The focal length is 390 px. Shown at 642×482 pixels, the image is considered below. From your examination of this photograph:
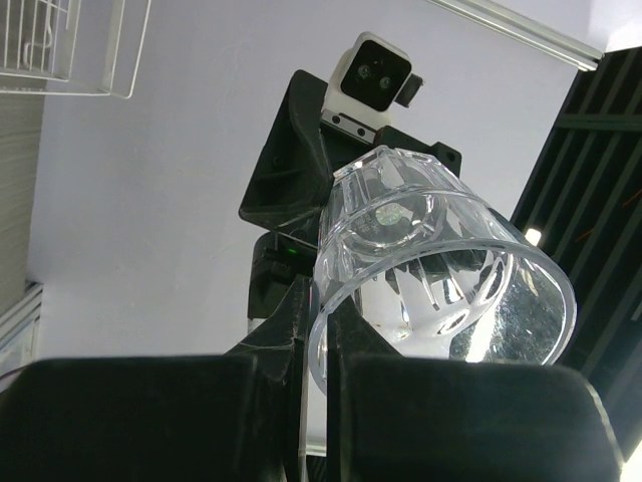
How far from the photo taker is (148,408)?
3.1 centimetres

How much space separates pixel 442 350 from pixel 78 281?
2.687 feet

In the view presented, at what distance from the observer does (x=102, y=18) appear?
23.36 inches

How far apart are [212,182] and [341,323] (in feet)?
2.306

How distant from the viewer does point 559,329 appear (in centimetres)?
12.7

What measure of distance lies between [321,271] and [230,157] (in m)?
0.662

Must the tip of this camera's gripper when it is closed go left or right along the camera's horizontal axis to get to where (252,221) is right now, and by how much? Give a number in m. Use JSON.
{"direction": "left", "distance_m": 0.038}

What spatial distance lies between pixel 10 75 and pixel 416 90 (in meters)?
0.540

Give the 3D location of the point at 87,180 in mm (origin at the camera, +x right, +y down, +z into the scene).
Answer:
(-429, -115, 713)

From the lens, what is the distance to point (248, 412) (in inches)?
1.30

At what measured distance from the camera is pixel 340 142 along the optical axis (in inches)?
10.95

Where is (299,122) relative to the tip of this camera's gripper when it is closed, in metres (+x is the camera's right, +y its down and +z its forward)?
(-0.010, -0.083, 0.065)

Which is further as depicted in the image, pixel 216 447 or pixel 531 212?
pixel 531 212

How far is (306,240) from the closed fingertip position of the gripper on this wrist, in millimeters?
95

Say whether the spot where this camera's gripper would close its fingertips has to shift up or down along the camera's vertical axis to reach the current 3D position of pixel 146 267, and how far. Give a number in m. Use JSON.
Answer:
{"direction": "down", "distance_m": 0.033}

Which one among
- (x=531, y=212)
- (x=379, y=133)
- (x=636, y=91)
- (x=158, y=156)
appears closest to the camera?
(x=379, y=133)

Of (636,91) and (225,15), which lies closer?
(225,15)

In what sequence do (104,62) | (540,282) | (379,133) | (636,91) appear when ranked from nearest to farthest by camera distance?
(540,282) < (379,133) < (104,62) < (636,91)

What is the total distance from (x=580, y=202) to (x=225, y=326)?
6.826ft

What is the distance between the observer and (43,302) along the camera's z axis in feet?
2.549

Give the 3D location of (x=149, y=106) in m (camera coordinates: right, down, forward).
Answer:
(-0.304, -0.241, 0.690)

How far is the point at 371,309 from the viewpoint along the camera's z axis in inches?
5.90

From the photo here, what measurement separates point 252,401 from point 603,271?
232.6 cm

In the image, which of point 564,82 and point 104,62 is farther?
point 564,82

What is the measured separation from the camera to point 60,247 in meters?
0.746

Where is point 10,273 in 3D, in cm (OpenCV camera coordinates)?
(-50.9, 5.1, 63.4)

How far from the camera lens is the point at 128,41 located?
652mm
